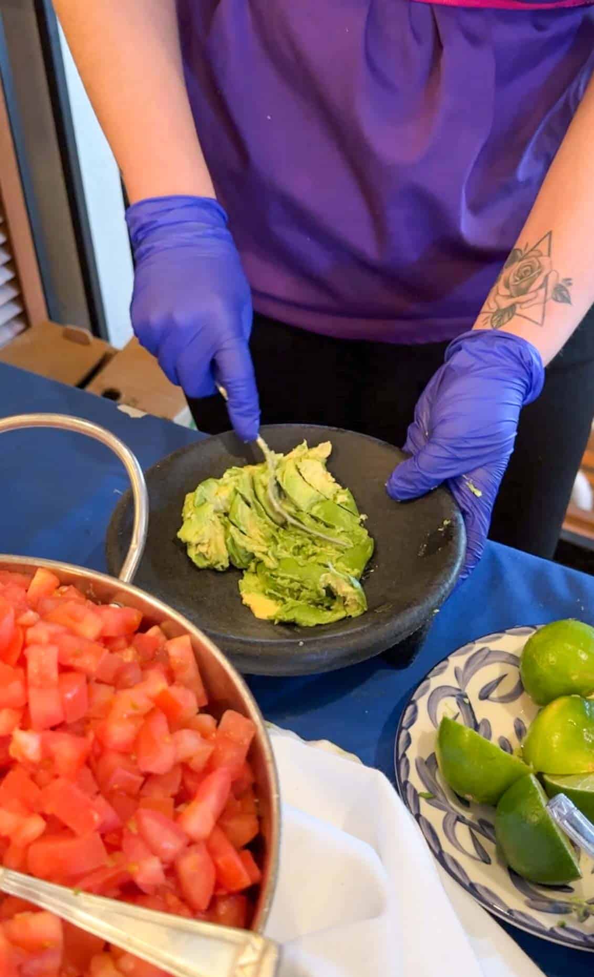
Prompt: How much distance lies between the mashed avocado near 279,545 and the fork near 275,495, point to point?
A. 0.319 metres
B. 0.074 metres
C. 0.035 metres
D. 0.153 metres
Response: C. 0.035 metres

Prompt: How much distance lies between the green lime near 533,837 and the purple latex glove near 470,427, point to point?
A. 0.433 metres
B. 0.254 metres
Response: B. 0.254 metres

Prompt: The mashed avocado: how wide?
A. 0.199 metres
B. 0.116 metres
C. 0.067 metres
D. 0.039 metres
Response: B. 0.116 metres

